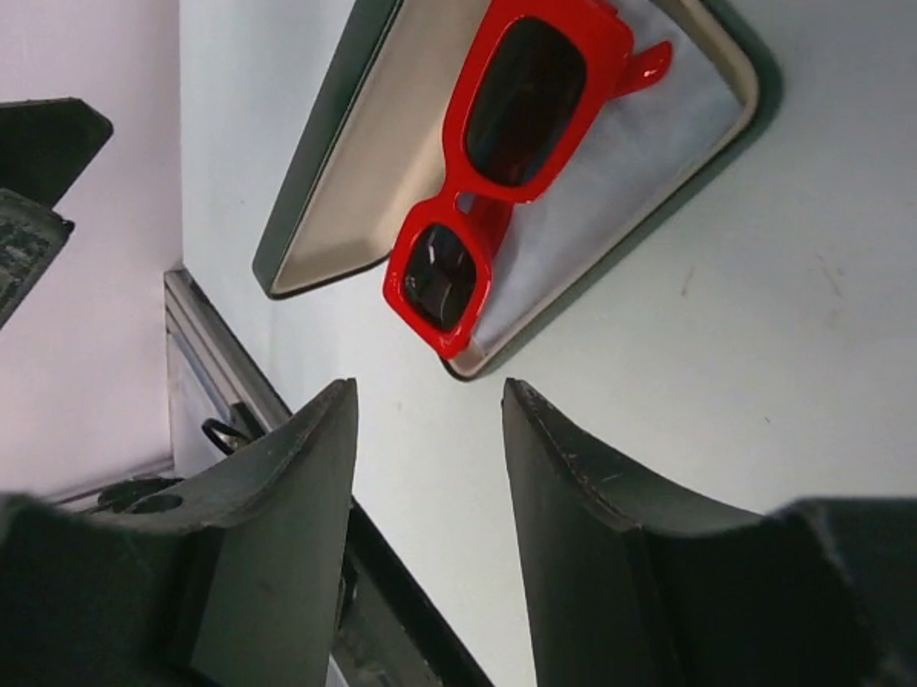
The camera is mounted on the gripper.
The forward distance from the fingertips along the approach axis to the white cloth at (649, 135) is 0.08 m.
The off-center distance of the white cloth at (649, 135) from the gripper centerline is 0.07 m right.
